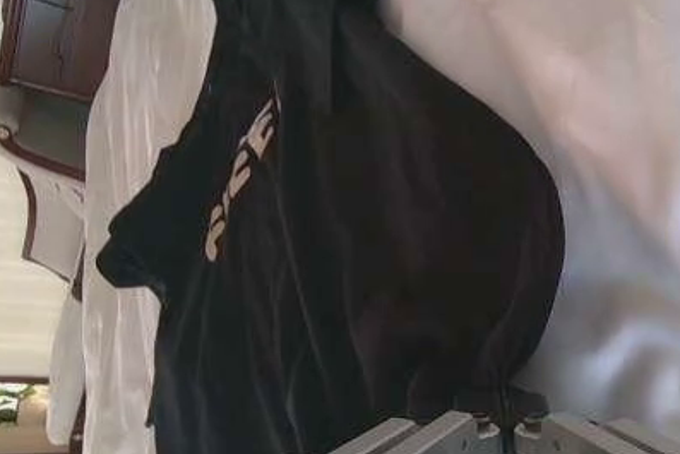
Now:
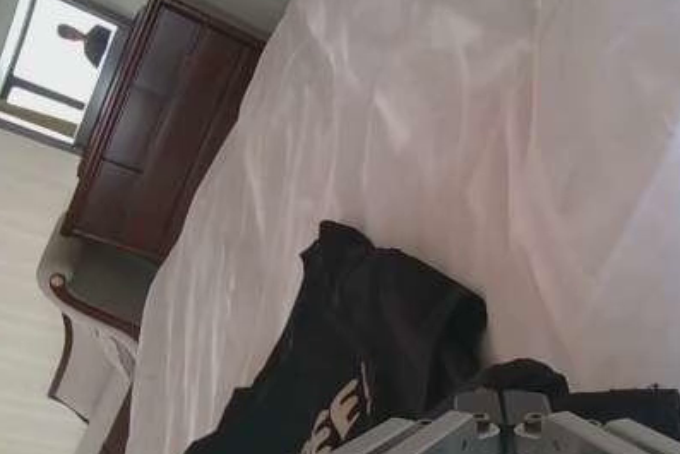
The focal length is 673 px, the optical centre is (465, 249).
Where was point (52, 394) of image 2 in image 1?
[26, 256]
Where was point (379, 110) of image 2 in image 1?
out of view
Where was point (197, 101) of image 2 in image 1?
out of view
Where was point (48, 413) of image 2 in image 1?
[27, 274]
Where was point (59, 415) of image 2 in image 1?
[37, 275]
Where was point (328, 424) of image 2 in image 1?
[246, 150]
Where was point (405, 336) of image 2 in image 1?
[306, 16]
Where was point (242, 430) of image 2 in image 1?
[169, 181]
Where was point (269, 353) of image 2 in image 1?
[194, 111]
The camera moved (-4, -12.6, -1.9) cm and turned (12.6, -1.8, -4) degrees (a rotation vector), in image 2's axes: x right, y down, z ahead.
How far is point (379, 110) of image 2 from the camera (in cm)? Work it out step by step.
Same point in image 1: out of view, so can't triangulate
Estimated depth ~ 73.2 cm
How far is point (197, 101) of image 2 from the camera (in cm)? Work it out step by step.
Same point in image 1: out of view, so can't triangulate
Estimated depth ~ 286.8 cm
